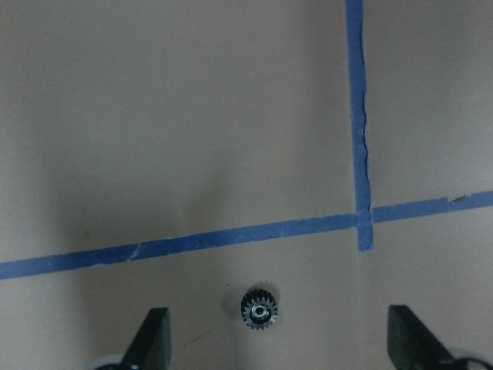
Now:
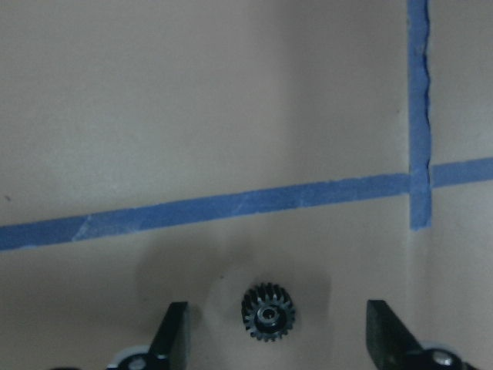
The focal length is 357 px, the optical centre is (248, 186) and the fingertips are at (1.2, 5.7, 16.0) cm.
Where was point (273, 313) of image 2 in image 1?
[262, 310]
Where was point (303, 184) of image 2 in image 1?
[283, 222]
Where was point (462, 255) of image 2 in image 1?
[398, 270]
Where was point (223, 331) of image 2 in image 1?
[228, 322]
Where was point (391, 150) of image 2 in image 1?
[343, 198]
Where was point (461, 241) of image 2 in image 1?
[397, 260]
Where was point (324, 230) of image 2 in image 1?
[298, 253]
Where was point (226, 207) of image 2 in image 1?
[231, 238]
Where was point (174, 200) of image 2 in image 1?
[196, 233]
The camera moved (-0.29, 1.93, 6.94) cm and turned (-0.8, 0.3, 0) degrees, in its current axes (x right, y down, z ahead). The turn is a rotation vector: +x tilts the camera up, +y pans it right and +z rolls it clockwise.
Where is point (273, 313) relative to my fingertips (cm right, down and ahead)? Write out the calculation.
Match in image 1: (262, 310)
Lens distortion: small
With the camera's turn undone = (262, 310) rotated by (0.8, -0.3, 0) degrees = (260, 304)
Shift in x = 260 - 273 = -13 px
Pixels from centre = 260 - 248 = 12 px
Depth = (focal length × move right - pixels from centre × move ahead) / shift = (357 × (-0.29) - 12 × 6.94) / (-13) = (-103.53 - 83.28) / (-13) = -186.81 / (-13) = 14.4 cm
Right of the camera = (x - centre x) × depth / focal length = (273 - 248) × 14.4 / 357 = 1.0 cm
Down from the camera = (y - centre y) × depth / focal length = (313 - 186) × 14.4 / 357 = 5.1 cm
From the fingertips = (right, down, depth) - fingertips = (1.0, 5.1, 14.4) - (1.2, 5.7, 16.0) = (-0.2, -0.6, -1.6) cm
Would the fingertips close on that exact spot? yes
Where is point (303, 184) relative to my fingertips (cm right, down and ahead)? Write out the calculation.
Match in image 1: (283, 222)
Lens distortion: small
With the camera's turn undone = (283, 222) rotated by (0.8, -0.3, 0) degrees = (281, 217)
Shift in y = 217 - 184 = 33 px
Pixels from centre = 217 - 186 = 31 px
Depth = (focal length × move down - pixels from centre × move ahead) / shift = (357 × 1.93 - 31 × 6.94) / 33 = (689.01 - 215.14) / 33 = 473.87 / 33 = 14.4 cm
Right of the camera = (x - centre x) × depth / focal length = (303 - 248) × 14.4 / 357 = 2.2 cm
Down from the camera = (y - centre y) × depth / focal length = (184 - 186) × 14.4 / 357 = -0.1 cm
From the fingertips = (right, down, depth) - fingertips = (2.2, -0.1, 14.4) - (1.2, 5.7, 16.0) = (1.0, -5.8, -1.6) cm
Would the fingertips close on that exact spot? no
